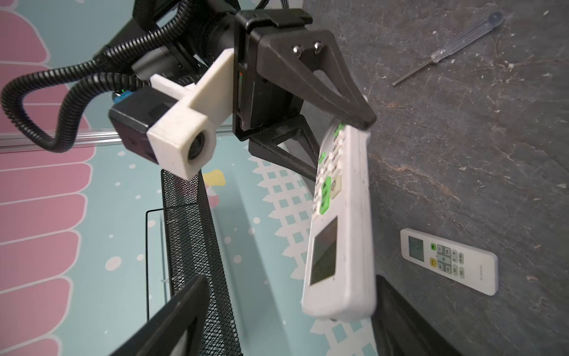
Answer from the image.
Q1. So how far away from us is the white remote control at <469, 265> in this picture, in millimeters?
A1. 286 mm

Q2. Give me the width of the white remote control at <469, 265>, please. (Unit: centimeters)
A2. 5.8 cm

